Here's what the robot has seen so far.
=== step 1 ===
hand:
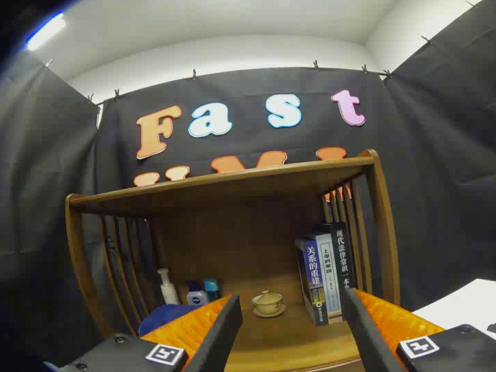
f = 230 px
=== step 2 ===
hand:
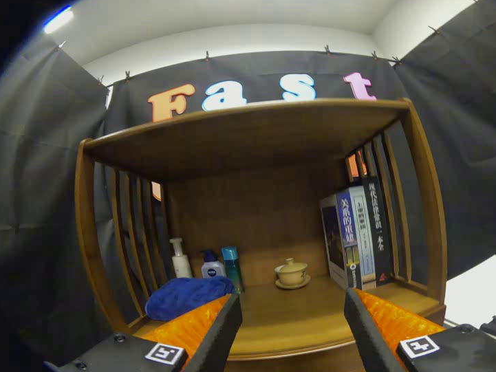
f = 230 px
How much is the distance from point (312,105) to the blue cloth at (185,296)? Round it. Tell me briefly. Looks like 46 centimeters.
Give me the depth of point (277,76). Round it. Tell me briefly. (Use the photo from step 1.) Around 132 centimeters.
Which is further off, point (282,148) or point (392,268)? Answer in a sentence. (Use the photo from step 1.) Point (282,148) sits farther back.
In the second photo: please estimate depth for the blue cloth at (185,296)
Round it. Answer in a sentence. I'd estimate 40 centimeters.
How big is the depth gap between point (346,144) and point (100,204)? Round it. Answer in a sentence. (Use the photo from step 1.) My estimate is 82 centimeters.
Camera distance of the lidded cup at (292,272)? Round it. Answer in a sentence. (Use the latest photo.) The camera is 52 centimeters from the lidded cup at (292,272).
